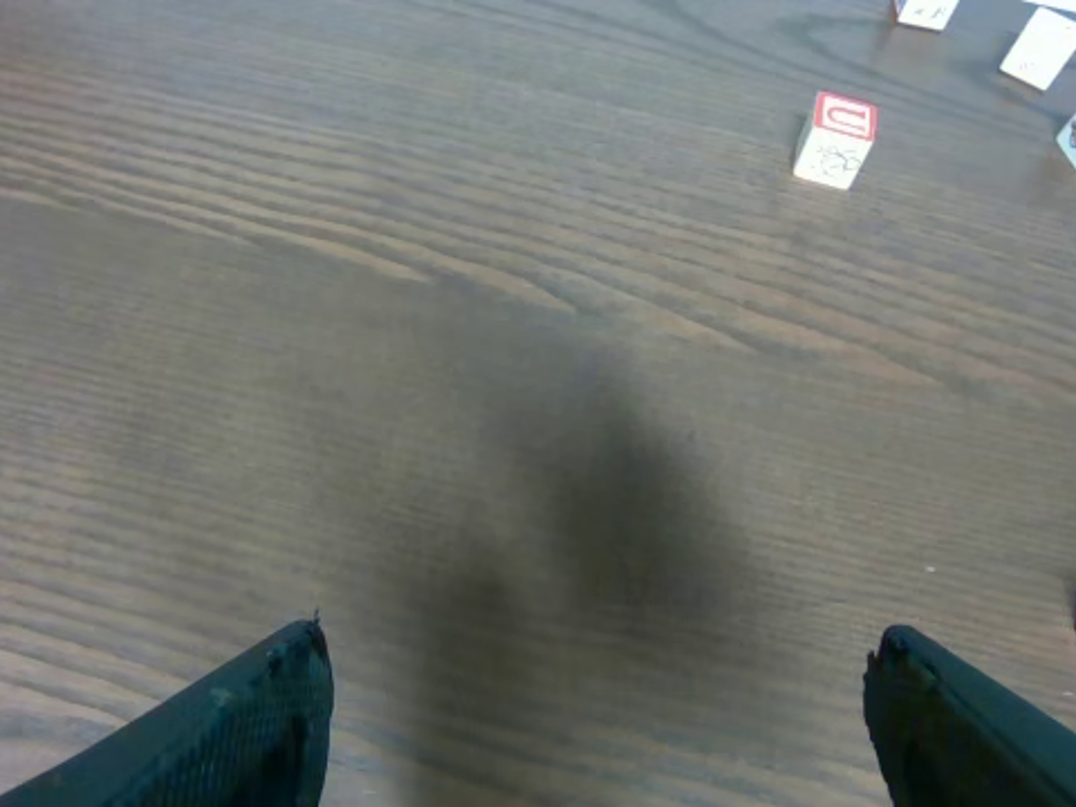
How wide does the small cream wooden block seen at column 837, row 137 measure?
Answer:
I'd estimate 32 mm.
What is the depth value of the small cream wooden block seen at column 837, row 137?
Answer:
It's roughly 345 mm from the lens.
